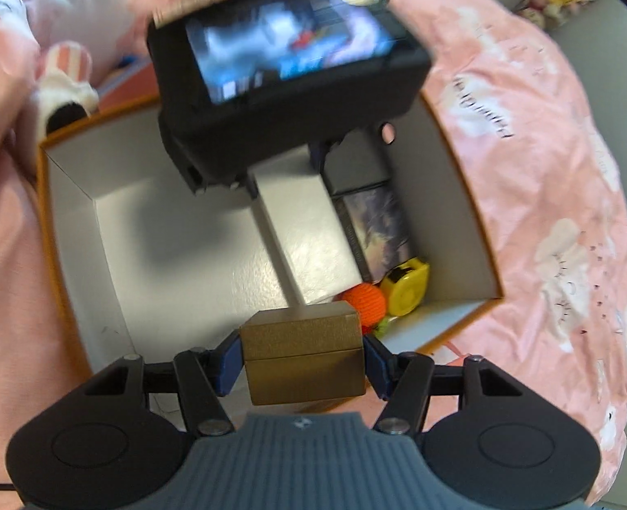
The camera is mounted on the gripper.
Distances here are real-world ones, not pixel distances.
| the spot at pixel <362, 256> ↔ the spot at pixel <281, 347> distance | 176 mm. |
| farther of the spot at pixel <171, 322> and the spot at pixel <420, 296> | The spot at pixel <420, 296>. |
| depth to the spot at pixel <281, 347> | 115 mm. |
| sensor-to-spot at pixel <67, 227> distance | 159 mm. |
| depth of the spot at pixel <362, 256> | 278 mm. |
| the spot at pixel <374, 262> depth estimate | 281 mm. |
